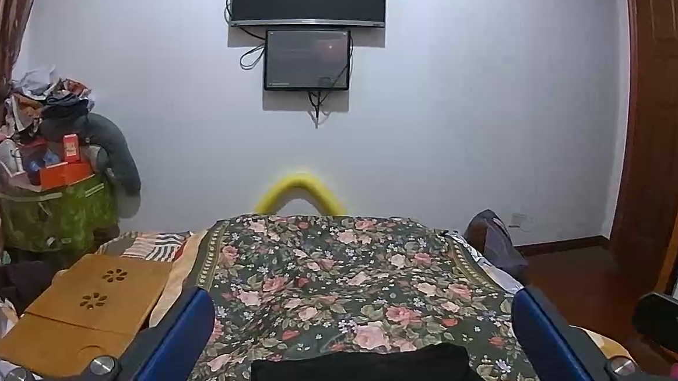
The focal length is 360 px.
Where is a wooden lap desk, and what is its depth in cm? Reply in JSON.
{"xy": [87, 314], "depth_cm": 59.5}
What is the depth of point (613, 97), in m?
1.984
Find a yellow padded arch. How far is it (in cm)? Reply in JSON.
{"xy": [299, 182], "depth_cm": 175.1}
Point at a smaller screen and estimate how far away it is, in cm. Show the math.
Pixel: (307, 60)
Edge pixels: (263, 61), (351, 63)
Size in pixels = √((351 − 263)² + (63 − 61)²) = 88 px
Actual size ≈ 40.5 cm
Distance from the camera = focal length × actual size / size in pixels = 360 × 40.5 / 88 = 165.7 cm
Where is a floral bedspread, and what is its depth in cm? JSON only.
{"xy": [338, 273], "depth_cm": 86.1}
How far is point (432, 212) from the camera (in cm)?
194.1
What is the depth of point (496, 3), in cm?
170.7
